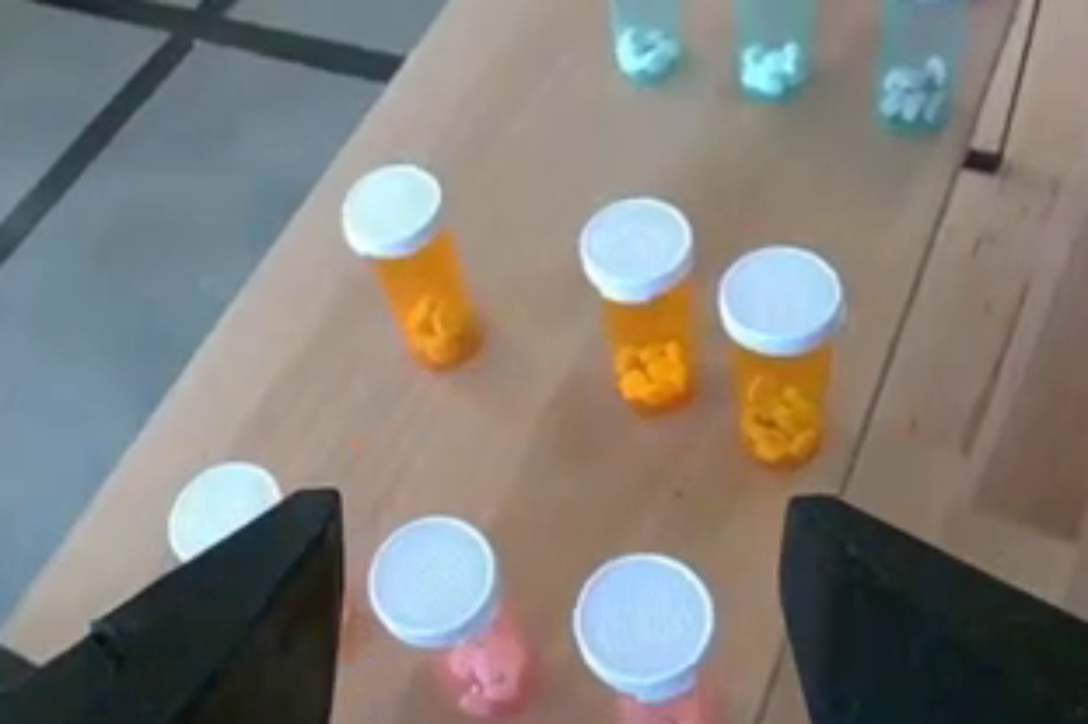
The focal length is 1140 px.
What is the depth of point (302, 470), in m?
0.326
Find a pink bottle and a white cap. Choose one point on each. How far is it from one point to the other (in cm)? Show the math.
Pink bottle: pixel (439, 592), depth ≈ 23.1 cm
White cap: pixel (648, 603), depth ≈ 22.0 cm
Offset across the image ≈ 4.1 cm
Depth offset = 23.1 − 22.0 = 1.1 cm
Straight-line distance = √(offset across the image² + depth offset²) = √(4.1² + 1.1²) = 4.2 cm
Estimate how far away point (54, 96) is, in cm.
219.6
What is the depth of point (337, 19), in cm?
213.7
